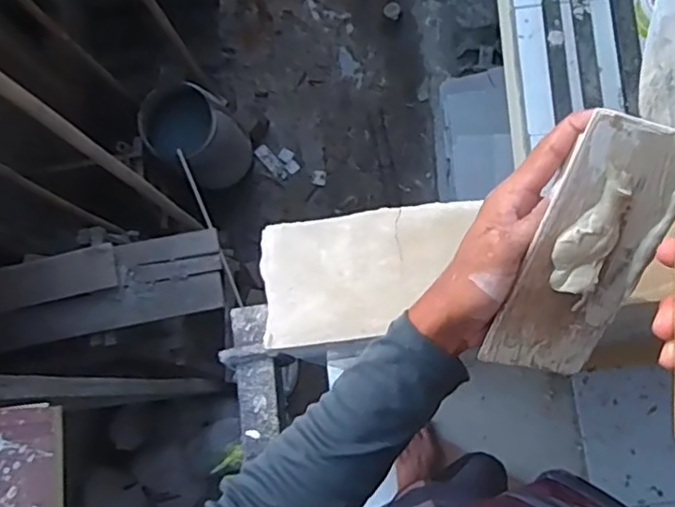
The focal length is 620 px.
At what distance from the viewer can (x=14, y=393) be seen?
2029 mm

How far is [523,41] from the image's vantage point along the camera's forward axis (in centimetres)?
173.0

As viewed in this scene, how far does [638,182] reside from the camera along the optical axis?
34.6cm

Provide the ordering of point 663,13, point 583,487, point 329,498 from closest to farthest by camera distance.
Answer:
1. point 663,13
2. point 329,498
3. point 583,487

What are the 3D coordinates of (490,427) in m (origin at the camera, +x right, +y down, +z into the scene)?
(0.365, 0.409, 1.418)

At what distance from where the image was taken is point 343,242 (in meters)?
0.493

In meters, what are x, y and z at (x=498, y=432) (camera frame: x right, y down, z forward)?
(0.382, 0.420, 1.415)

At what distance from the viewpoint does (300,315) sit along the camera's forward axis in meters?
0.490

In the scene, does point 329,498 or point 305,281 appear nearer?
point 329,498

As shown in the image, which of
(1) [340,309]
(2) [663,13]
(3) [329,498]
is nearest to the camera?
(2) [663,13]

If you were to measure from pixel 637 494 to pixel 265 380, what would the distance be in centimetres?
110.0

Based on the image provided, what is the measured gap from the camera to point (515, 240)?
360 mm

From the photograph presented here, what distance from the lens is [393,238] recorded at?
48.7 cm

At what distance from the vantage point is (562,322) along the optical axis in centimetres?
39.4

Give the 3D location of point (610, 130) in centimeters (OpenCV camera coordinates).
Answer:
(15.1, -6.7, 32.7)

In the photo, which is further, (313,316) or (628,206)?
(313,316)

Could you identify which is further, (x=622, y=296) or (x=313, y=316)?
(x=313, y=316)

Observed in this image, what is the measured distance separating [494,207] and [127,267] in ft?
8.480

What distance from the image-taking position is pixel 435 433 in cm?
141.0

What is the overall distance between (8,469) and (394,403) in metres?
1.189

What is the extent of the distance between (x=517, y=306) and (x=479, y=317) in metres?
0.025

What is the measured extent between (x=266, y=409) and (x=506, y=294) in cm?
32.8

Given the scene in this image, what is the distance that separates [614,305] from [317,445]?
0.219 meters
